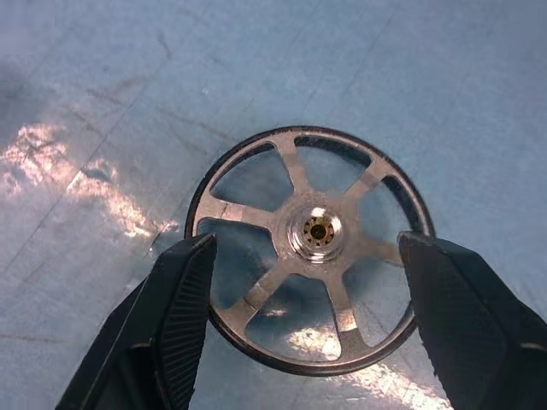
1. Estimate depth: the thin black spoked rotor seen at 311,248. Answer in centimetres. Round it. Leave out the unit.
12
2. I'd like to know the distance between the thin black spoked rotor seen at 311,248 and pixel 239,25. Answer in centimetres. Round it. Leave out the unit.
11
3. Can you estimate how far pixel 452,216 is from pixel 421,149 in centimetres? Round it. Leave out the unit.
3
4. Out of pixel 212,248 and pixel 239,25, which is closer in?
pixel 212,248
